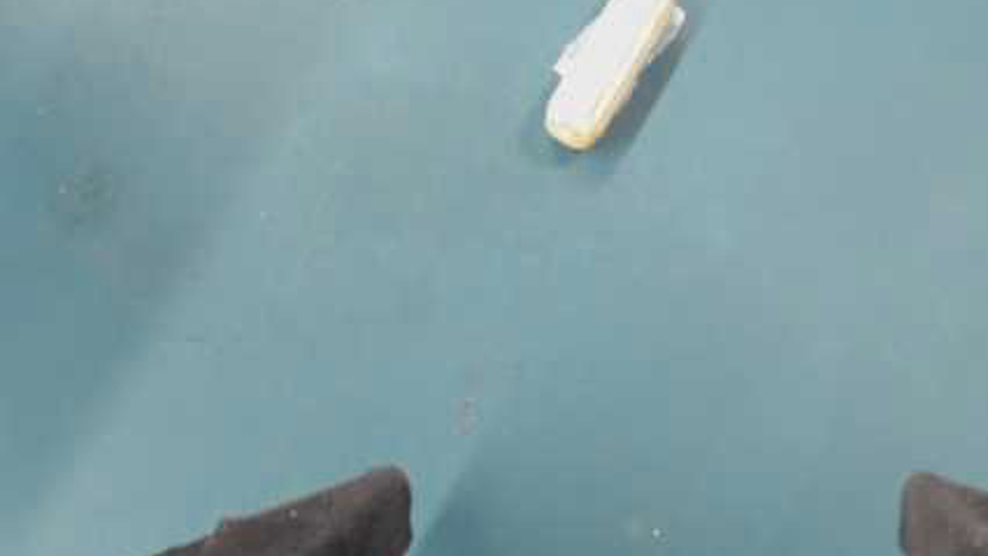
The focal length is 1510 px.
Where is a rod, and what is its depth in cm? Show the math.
Position in the image: (612, 54)
Edges: (574, 36), (642, 80)
Span in the image = √((642 - 574)² + (80 - 36)²) = 81 px
Real span ≈ 1.0 cm
Depth = focal length · real span / span in the image = 1510 · 1.0 / 81 = 18.6 cm
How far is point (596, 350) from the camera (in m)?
0.188
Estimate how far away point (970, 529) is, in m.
0.134
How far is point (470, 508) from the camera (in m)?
0.182
